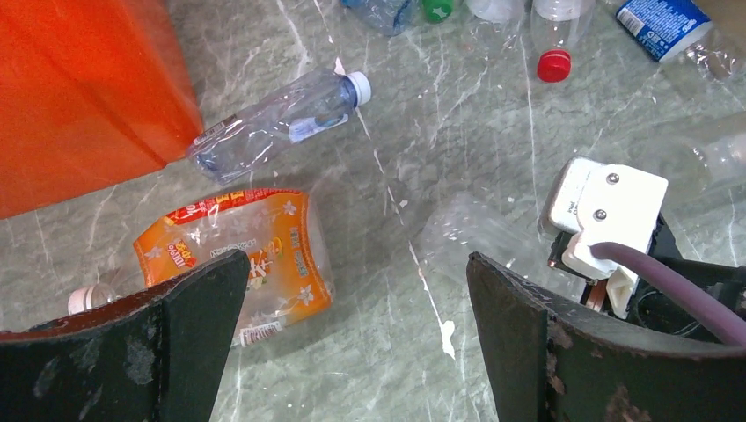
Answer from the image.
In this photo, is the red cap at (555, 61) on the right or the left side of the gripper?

right

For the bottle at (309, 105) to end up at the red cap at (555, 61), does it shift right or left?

right

